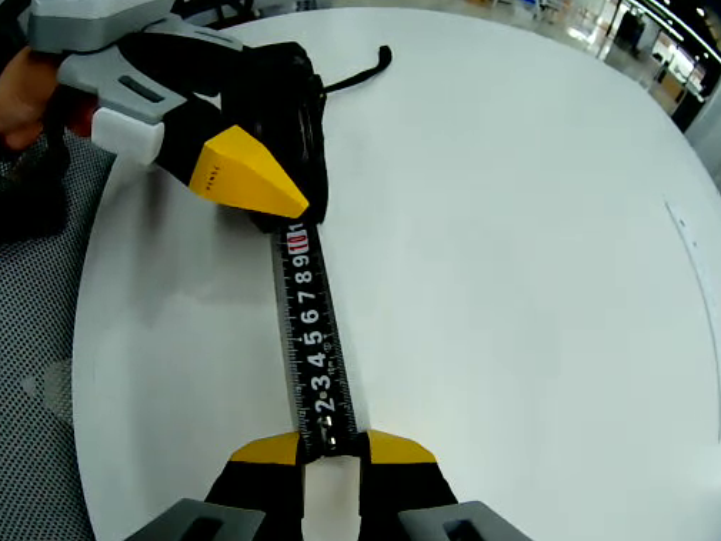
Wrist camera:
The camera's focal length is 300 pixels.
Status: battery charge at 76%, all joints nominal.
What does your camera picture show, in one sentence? It shows two yellow-tipped grippers with a black measuring tape pulled out between them over a white table.
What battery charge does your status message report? The battery charge is reported as 76%.
Need depth of the spot at 494,470 from the camera. Use cm. No need to be exact. Return JSON. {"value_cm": 12}
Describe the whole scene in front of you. My gripper's yellow-tipped jaws are holding the end of a black measuring tape with white numbers, which stretches across a white table with a rounded edge. At the other end, a second gripper with a yellow tip is at the black tape case, which has a wrist strap. Grey mesh fabric is visible on the left, and a bright indoor space can be seen in the background at the top right.
Is the point @ 309,333 or the spot at 387,346 the nearer one? Return JSON. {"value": "point @ 309,333"}
